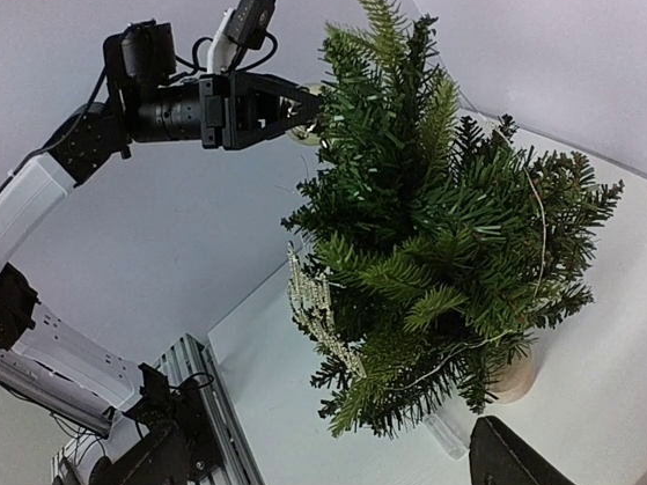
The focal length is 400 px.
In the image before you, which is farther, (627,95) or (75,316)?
(75,316)

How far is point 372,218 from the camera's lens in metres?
0.227

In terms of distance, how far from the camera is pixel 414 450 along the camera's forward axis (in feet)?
1.377

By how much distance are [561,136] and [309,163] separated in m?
0.455

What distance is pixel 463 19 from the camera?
0.579 metres

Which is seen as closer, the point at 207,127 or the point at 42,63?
the point at 207,127

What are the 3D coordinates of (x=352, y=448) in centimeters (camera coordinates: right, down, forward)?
(3.6, 26.4, 46.4)

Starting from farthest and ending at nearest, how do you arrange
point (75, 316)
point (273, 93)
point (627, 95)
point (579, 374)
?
point (75, 316) → point (627, 95) → point (579, 374) → point (273, 93)

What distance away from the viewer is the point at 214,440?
570 millimetres

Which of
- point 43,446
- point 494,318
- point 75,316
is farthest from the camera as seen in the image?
point 43,446

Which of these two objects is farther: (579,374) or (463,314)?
(579,374)

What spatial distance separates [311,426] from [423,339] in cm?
39.5

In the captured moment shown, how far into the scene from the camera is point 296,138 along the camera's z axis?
34.4 cm

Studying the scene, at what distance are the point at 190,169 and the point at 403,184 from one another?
18.97 inches

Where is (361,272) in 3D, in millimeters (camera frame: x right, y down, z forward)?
(15, 12, 161)

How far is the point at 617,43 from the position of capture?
0.364 metres

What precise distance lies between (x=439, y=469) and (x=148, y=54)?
527 mm

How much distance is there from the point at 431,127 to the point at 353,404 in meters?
0.154

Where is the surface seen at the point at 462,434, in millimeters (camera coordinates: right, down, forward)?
(158, 220, 401)

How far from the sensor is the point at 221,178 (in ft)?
2.114

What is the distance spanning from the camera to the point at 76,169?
0.333m

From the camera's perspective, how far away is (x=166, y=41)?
32.3 cm

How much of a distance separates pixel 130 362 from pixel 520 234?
1.790 ft
